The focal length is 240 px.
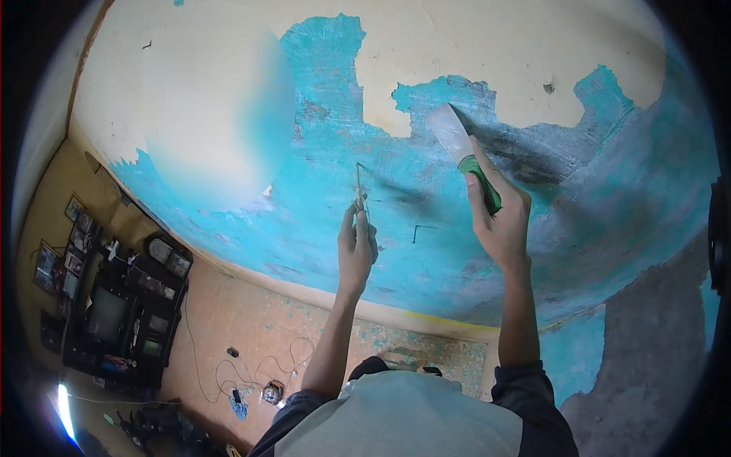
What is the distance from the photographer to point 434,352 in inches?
74.26

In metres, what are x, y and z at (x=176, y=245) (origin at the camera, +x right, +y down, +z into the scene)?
(-2.576, 0.132, 2.326)

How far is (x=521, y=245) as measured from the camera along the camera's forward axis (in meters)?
0.251

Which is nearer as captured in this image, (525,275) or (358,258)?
(525,275)

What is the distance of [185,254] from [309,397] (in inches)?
117.16

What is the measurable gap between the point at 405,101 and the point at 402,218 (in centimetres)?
28.9

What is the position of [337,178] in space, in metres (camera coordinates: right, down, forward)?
(-0.066, -0.116, 0.459)

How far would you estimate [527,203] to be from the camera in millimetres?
237

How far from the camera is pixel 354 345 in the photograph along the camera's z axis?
6.322ft

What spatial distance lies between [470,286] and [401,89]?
2.318ft

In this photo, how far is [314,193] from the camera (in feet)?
1.739

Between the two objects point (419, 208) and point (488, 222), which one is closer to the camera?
point (488, 222)

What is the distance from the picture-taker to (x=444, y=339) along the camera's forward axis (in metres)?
1.961

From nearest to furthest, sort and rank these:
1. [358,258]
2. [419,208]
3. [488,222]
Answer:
1. [488,222]
2. [358,258]
3. [419,208]

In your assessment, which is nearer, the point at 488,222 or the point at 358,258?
the point at 488,222

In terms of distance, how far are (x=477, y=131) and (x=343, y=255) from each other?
27.9 cm

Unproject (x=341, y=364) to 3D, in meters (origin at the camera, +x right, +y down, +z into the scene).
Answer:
(-0.052, 0.237, 0.386)

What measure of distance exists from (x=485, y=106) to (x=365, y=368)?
0.968m

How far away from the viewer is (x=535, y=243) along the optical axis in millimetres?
444

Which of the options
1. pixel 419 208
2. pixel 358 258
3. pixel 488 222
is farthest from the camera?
pixel 419 208

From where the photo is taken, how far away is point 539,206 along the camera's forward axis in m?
0.355

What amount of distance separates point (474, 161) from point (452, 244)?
33.3cm

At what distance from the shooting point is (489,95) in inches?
8.82
